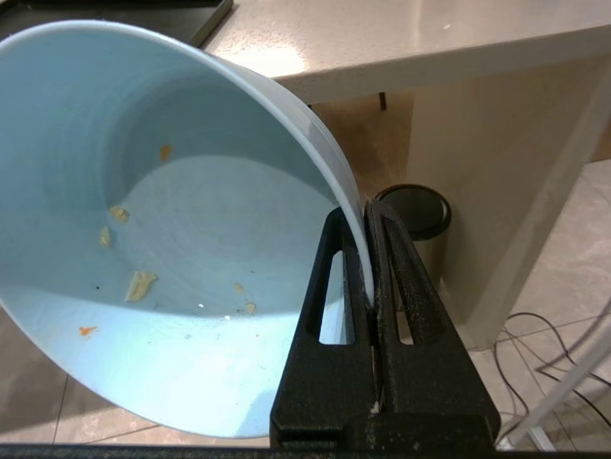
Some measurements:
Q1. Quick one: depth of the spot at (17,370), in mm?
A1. 1167 millimeters

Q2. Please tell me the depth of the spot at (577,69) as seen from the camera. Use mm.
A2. 547 millimeters

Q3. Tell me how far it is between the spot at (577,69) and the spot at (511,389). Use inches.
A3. 30.3 inches

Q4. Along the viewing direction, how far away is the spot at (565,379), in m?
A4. 0.638 meters

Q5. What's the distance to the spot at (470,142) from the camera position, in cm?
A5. 88.8 centimeters

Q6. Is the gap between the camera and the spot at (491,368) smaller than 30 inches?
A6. no

